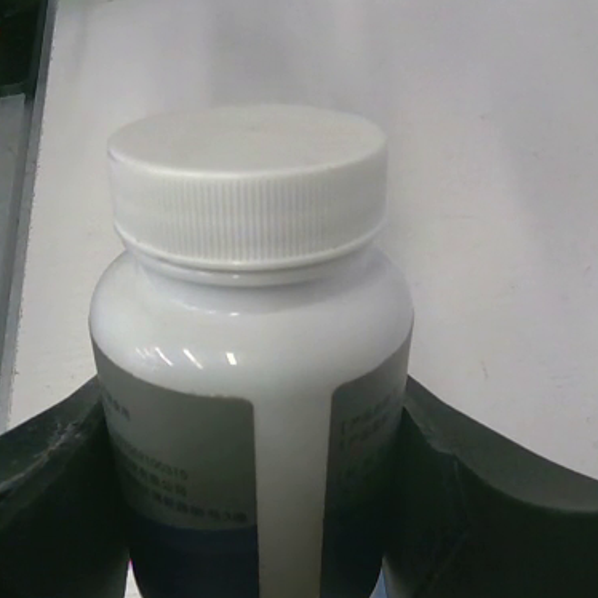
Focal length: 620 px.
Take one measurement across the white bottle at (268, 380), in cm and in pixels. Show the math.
Real span: about 4.8 cm
Opposite edges: (106, 407), (406, 358)
Span in pixels = sqrt((406 - 106)^2 + (407 - 358)^2) = 304 px
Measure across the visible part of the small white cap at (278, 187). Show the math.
Real span: about 3.8 cm
Opposite edges: (112, 187), (386, 187)
Span in pixels = 386 - 112 = 274 px
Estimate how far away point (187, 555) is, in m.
0.10
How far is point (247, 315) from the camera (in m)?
0.09
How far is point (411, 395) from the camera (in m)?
0.11
